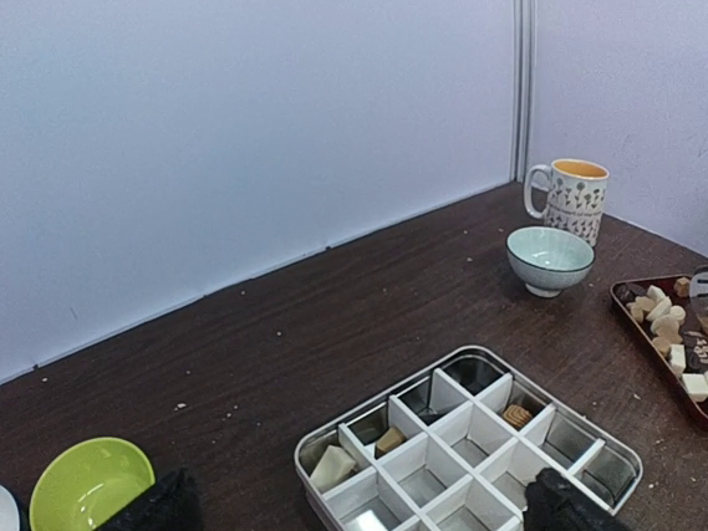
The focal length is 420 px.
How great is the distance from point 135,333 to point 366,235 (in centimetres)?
37.5

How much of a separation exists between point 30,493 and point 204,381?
22.2 cm

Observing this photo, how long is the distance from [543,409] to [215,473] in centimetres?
27.1

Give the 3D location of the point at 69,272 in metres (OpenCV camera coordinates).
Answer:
(-0.363, 0.007, 0.450)

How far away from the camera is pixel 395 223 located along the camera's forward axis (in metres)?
0.695

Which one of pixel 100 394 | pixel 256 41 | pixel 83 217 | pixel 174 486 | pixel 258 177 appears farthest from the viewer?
pixel 258 177

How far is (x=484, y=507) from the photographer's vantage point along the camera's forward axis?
0.782ft

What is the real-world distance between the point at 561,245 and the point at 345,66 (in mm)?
393

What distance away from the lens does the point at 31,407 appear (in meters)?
0.369

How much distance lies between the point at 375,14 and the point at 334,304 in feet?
1.423

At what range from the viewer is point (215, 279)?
576 millimetres

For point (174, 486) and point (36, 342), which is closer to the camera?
point (174, 486)

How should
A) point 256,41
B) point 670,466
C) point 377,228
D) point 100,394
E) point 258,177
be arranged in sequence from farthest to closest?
point 377,228, point 258,177, point 256,41, point 100,394, point 670,466

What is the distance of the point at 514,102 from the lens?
2.632ft

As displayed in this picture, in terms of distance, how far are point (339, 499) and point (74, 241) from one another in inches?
17.04

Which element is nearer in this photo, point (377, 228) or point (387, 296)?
point (387, 296)

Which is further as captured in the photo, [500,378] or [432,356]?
[432,356]

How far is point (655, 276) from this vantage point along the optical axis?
1.620ft

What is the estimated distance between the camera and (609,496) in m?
0.243

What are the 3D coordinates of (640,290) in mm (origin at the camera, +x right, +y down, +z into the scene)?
(353, 28, 434)

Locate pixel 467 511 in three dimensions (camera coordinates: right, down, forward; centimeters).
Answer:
(8.2, 17.7, 25.9)

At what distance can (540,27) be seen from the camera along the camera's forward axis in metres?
0.704

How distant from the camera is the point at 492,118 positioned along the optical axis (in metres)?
0.778
